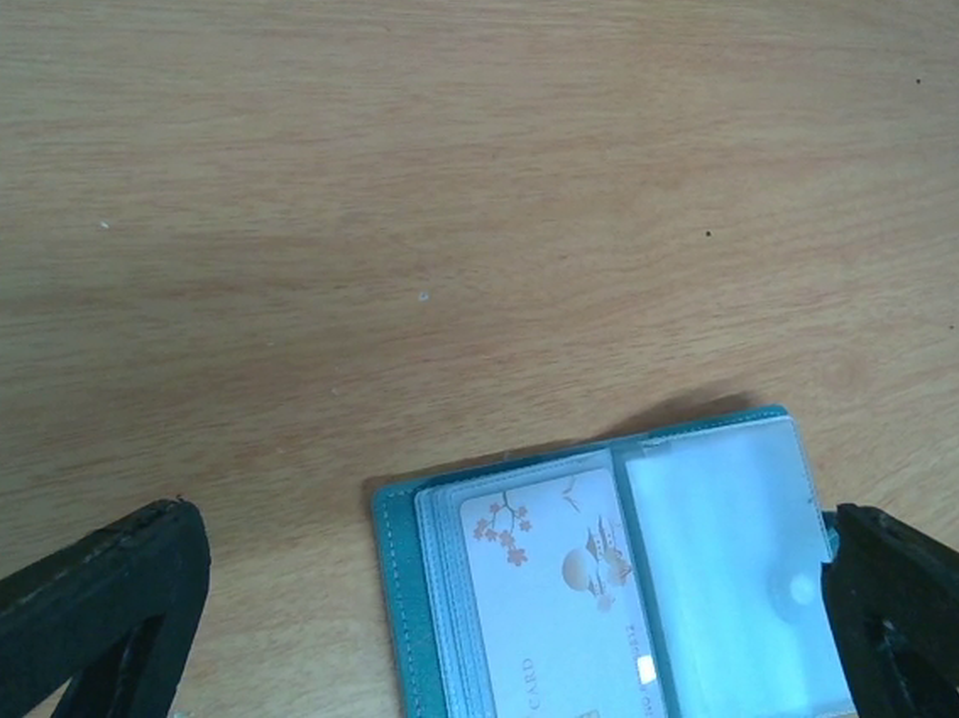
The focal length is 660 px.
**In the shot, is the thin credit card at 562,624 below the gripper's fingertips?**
yes

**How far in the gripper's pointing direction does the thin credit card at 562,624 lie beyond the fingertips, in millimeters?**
68

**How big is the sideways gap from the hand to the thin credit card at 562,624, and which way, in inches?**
0.6 right

